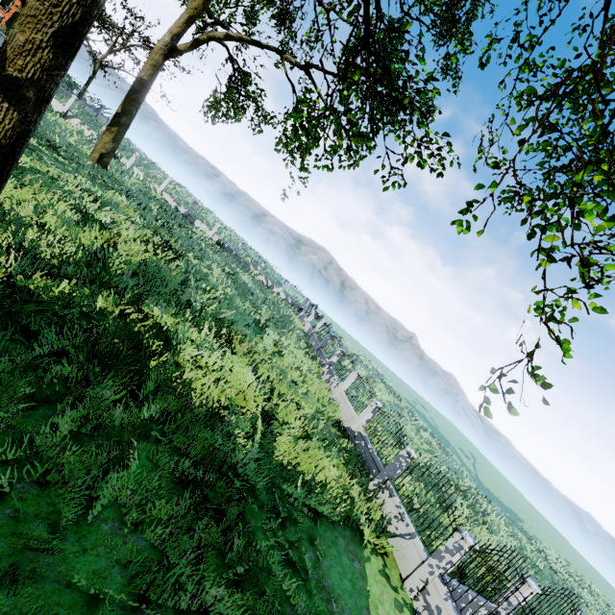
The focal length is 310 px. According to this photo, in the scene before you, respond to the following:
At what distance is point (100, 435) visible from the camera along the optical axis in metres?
5.49

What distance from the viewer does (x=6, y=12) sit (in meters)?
35.4

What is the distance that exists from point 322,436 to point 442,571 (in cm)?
531

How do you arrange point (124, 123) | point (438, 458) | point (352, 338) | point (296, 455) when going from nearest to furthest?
point (296, 455) < point (124, 123) < point (438, 458) < point (352, 338)

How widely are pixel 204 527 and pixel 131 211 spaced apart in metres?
17.7

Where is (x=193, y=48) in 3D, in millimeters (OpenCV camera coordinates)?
(-7759, -17646, 20953)

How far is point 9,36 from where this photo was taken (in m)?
5.16

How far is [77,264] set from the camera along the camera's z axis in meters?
9.58

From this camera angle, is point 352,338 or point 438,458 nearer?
point 438,458

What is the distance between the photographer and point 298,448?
9508 millimetres

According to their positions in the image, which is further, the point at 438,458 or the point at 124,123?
the point at 438,458

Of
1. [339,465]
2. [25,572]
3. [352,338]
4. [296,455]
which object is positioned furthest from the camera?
[352,338]

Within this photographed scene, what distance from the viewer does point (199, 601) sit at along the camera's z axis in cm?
442

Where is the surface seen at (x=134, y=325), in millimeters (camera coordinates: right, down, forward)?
(-5010, 514, 8883)

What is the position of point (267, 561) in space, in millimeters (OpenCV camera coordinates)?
(-766, 4885, 5910)

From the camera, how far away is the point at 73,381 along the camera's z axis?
5.87 meters

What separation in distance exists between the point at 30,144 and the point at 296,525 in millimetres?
20537

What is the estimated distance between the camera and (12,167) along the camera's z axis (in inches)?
243

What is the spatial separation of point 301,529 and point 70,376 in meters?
6.10

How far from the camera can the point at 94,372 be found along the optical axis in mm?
6363

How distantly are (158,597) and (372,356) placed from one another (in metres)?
70.3

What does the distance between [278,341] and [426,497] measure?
36.4 feet

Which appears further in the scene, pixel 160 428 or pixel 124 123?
pixel 124 123
